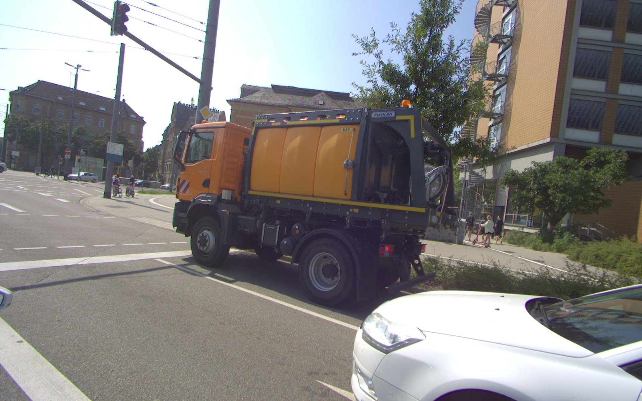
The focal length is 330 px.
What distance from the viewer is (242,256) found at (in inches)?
342

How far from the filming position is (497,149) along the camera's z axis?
22.4ft

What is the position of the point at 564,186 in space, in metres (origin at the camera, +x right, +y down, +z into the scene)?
(15.06, -1.36, 20.54)

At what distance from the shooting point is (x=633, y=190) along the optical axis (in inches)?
851

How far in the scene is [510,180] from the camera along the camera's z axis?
23.7 meters

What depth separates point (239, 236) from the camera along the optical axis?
6643 mm

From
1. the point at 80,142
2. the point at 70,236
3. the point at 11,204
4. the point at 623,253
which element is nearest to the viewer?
the point at 70,236

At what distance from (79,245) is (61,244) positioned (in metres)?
0.32

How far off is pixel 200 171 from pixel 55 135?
88.9 m

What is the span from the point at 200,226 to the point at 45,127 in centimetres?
7788

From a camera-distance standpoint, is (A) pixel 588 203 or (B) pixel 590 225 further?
(B) pixel 590 225

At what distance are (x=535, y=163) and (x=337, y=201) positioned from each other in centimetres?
2283

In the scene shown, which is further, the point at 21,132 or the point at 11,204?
the point at 21,132

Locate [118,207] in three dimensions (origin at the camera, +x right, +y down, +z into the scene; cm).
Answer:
(-1112, -12, 1798)

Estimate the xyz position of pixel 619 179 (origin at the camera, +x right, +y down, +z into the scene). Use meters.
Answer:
(16.75, -1.61, 18.62)

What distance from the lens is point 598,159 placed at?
20797 millimetres

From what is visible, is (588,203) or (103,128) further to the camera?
(103,128)

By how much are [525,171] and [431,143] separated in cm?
2151

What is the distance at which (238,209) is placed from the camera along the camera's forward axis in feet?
22.7

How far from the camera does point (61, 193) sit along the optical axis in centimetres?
2193

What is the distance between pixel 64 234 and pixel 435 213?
29.5 ft

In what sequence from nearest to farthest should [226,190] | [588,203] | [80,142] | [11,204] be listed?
[226,190]
[11,204]
[588,203]
[80,142]

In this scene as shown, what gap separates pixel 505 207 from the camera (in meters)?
25.0
